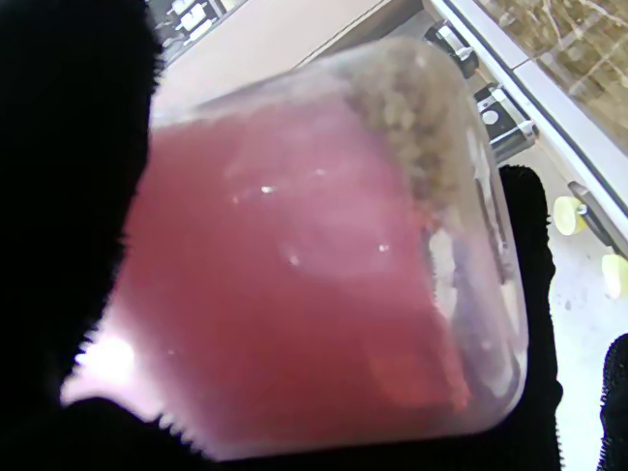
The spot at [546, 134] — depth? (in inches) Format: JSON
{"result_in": 24.7}

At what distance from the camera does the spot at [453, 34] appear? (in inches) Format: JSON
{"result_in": 28.7}

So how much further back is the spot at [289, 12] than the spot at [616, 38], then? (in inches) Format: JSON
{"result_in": 20.5}

